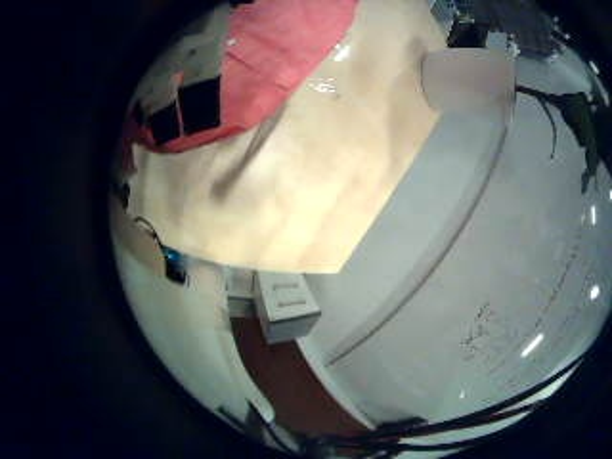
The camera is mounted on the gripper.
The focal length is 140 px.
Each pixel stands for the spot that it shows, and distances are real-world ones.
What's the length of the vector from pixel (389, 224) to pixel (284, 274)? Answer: Best guess: 917 millimeters.
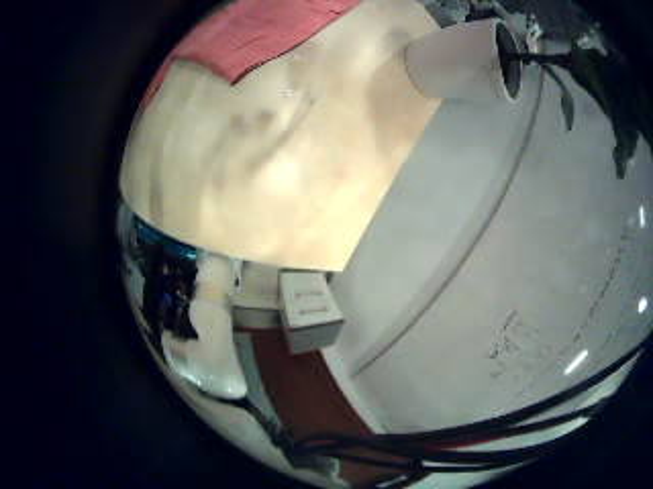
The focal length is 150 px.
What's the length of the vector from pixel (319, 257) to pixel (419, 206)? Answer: Best guess: 624 millimeters.
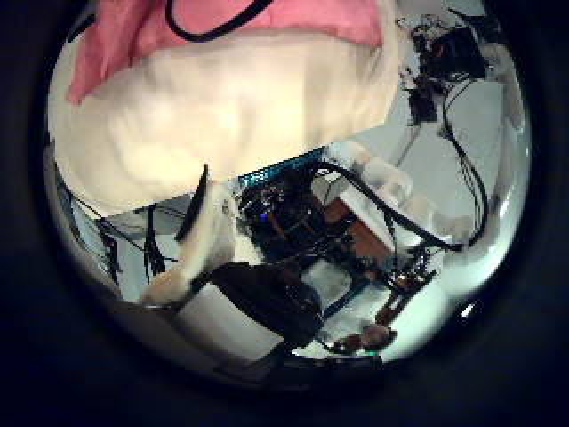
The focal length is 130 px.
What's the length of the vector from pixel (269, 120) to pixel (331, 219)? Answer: Best guess: 1606 millimeters.
